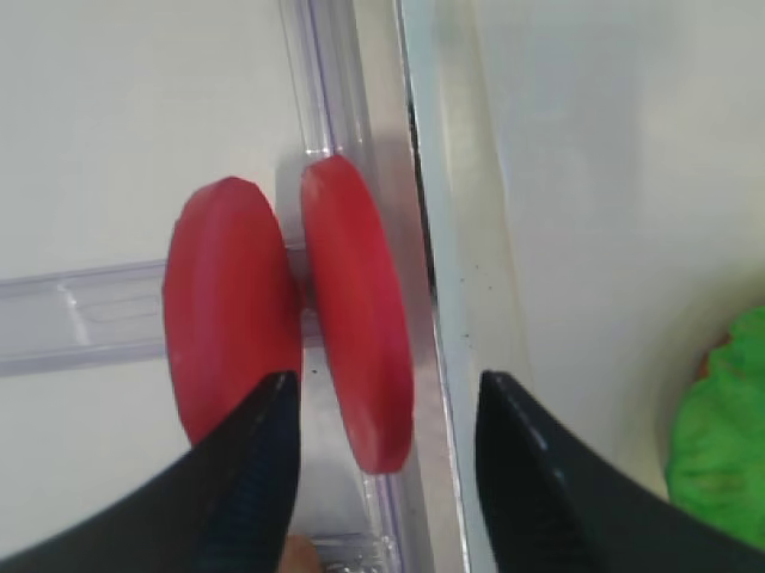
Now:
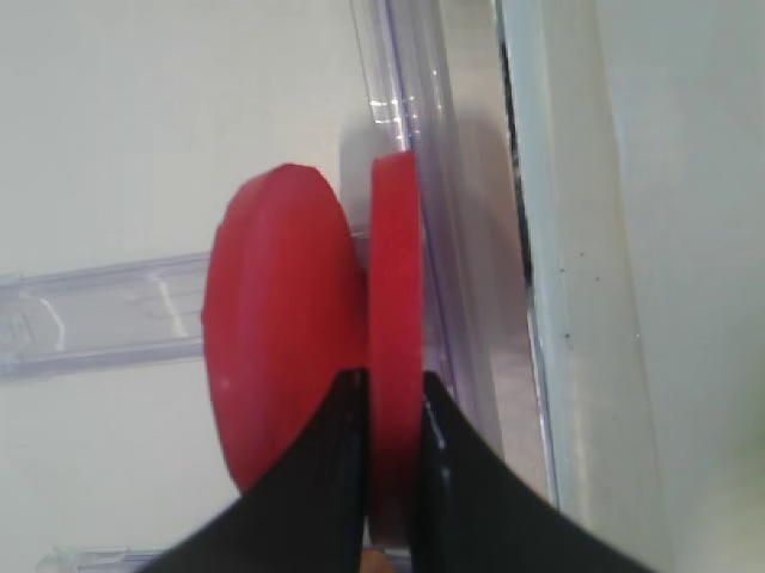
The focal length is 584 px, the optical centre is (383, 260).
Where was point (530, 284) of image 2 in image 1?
[433, 287]
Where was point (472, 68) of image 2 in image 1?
[387, 110]
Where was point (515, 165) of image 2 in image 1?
[419, 187]
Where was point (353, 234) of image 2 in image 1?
[286, 246]
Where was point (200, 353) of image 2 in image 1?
[140, 356]
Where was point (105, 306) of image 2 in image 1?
[51, 311]
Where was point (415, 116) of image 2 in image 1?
[340, 148]
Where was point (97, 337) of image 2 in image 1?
[41, 341]
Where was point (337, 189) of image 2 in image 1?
[273, 205]
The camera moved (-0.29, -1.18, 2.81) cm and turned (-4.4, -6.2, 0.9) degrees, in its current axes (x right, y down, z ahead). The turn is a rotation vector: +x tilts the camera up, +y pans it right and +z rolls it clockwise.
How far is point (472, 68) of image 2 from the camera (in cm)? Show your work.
Same point in image 1: (387, 110)
Lens distortion: small
Without the rotation = (387, 110) rotated by (4.4, 6.2, -0.9) degrees = (449, 59)
Parallax in x = 449 - 472 = -23 px
Pixels from centre = 449 - 383 = 66 px
Depth = (focal length * move right - pixels from centre * move ahead) / parallax = (584 * (-0.29) - 66 * 2.81) / (-23) = (-169.36 - 185.46) / (-23) = -354.82 / (-23) = 15.4 cm
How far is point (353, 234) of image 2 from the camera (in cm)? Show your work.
Same point in image 1: (286, 246)
Lens distortion: small
Without the rotation = (286, 246) rotated by (4.4, 6.2, -0.9) degrees = (349, 202)
Parallax in y = 202 - 234 = -32 px
Pixels from centre = 202 - 260 = -58 px
Depth = (focal length * move down - pixels from centre * move ahead) / parallax = (584 * (-1.18) - (-58) * 2.81) / (-32) = (-689.12 - (-162.98)) / (-32) = -526.14 / (-32) = 16.4 cm
